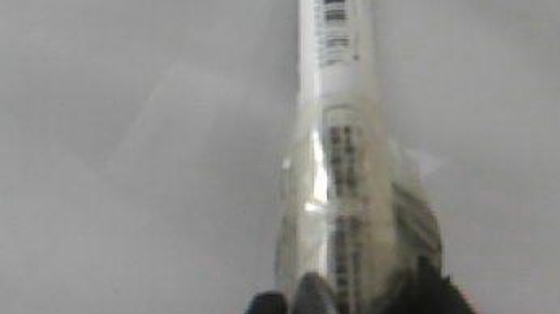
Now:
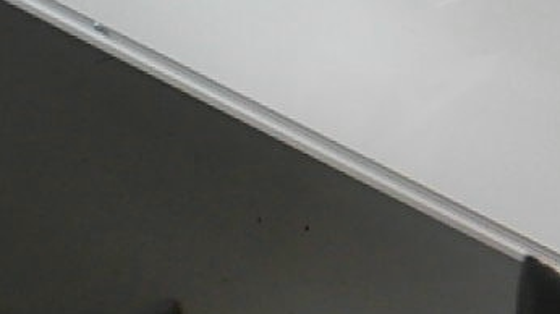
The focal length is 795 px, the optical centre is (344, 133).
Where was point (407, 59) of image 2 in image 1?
out of view
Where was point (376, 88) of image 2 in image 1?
out of view
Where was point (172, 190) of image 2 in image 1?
out of view
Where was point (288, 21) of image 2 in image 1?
out of view
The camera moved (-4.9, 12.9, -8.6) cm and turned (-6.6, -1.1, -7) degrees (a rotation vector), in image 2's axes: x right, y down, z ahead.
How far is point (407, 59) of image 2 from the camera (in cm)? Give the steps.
In image 1: out of view, so can't triangulate
Depth by eye ≈ 39.0 cm
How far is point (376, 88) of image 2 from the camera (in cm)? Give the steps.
In image 1: out of view, so can't triangulate
Depth by eye ≈ 40.8 cm
